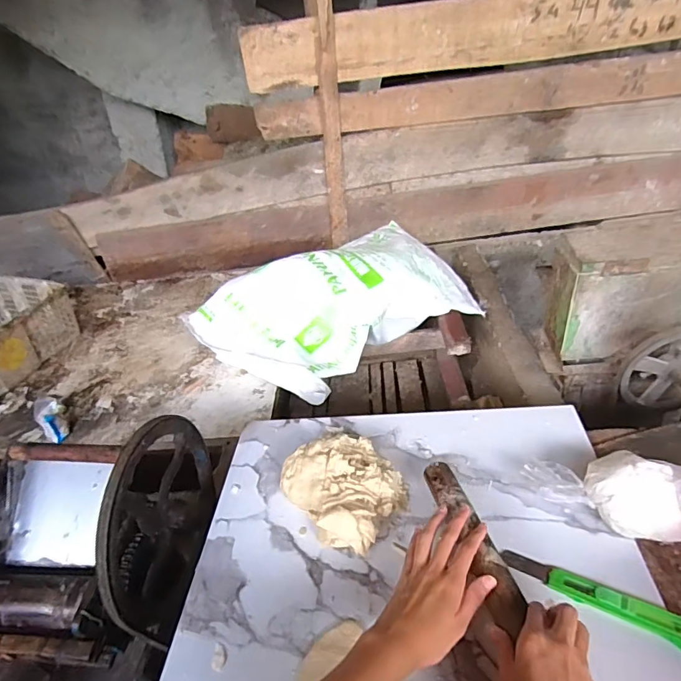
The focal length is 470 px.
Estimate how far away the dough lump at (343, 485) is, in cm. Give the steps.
Endpoints: (300, 446), (385, 533)
True size: about 15.4 cm
Size in pixels = sqrt((385 - 300)^2 + (533 - 446)^2) = 122 px
Depth = focal length * true size / size in pixels = 470 * 15.4 / 122 = 59.3 cm
